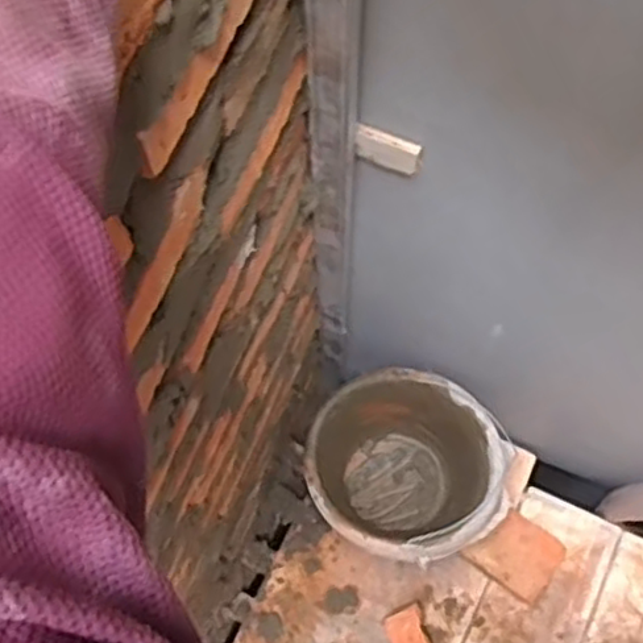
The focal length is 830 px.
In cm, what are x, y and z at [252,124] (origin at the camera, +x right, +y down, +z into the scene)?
(-4.5, -12.7, 53.5)

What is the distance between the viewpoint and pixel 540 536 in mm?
1208

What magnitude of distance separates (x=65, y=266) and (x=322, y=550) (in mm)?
1135

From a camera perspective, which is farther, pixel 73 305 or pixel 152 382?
pixel 152 382

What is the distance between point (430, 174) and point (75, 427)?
1.951ft

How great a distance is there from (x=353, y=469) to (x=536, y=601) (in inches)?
12.78

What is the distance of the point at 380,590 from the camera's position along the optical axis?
1.239 m

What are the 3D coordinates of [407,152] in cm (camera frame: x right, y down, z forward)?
(7.2, -14.1, 68.9)

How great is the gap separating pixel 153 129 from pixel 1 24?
7.63 inches

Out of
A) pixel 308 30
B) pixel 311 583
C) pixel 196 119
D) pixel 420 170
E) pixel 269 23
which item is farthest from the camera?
pixel 311 583

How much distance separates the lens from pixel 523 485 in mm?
1302

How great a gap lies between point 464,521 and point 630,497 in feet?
0.938

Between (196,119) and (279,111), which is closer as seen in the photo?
(196,119)

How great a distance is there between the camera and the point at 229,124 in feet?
1.618

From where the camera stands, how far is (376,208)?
807mm

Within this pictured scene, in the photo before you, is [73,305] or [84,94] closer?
[73,305]

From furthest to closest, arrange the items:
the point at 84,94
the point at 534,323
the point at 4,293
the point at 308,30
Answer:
the point at 534,323 > the point at 308,30 > the point at 84,94 > the point at 4,293

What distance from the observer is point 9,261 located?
167 mm

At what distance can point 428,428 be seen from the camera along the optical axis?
1218 mm

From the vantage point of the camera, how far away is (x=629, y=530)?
1254mm

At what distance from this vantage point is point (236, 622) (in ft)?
4.065

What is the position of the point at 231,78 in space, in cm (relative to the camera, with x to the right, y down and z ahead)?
(-5.1, -13.9, 47.1)
